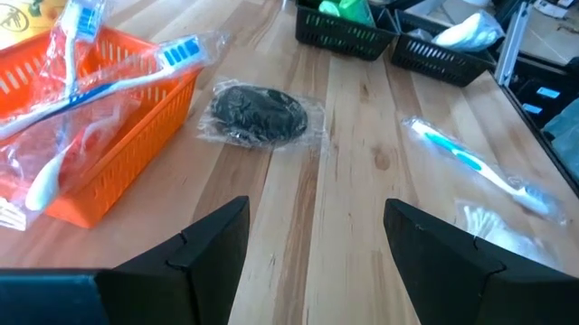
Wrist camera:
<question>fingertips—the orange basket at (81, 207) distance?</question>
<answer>~133 mm</answer>
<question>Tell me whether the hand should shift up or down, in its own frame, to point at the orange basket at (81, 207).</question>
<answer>down</answer>
